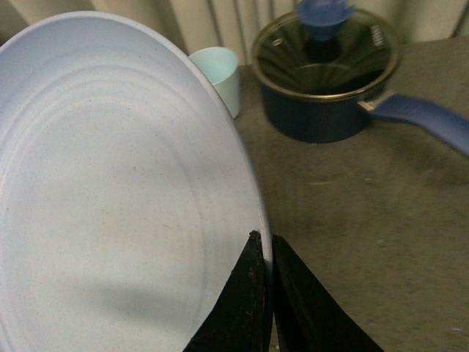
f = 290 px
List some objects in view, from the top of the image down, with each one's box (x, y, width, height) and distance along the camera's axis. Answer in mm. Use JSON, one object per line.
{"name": "blue saucepan", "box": [251, 10, 218, 147], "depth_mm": 357}
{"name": "light blue cup", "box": [189, 47, 52, 71], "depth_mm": 419}

